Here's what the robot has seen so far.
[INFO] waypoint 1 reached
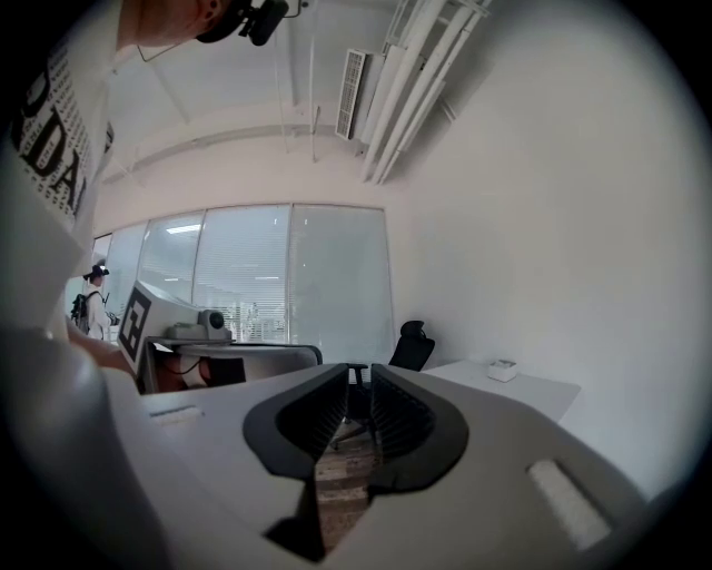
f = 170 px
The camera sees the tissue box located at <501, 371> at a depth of 0.69 meters.
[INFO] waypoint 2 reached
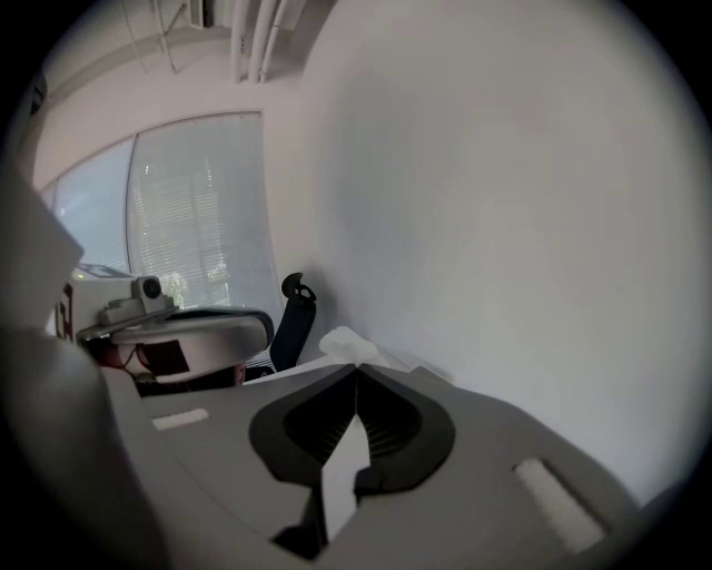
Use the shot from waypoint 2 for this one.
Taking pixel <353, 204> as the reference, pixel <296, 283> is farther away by 0.28 meters.
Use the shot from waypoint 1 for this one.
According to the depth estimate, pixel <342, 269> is 1.75 meters from the camera.
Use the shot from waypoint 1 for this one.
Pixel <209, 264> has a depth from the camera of 1.47 meters.
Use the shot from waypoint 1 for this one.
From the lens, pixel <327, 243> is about 1.76 meters away.
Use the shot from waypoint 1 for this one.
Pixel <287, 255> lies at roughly 1.65 meters from the camera.
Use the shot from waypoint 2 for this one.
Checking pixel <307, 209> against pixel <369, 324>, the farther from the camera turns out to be pixel <307, 209>.
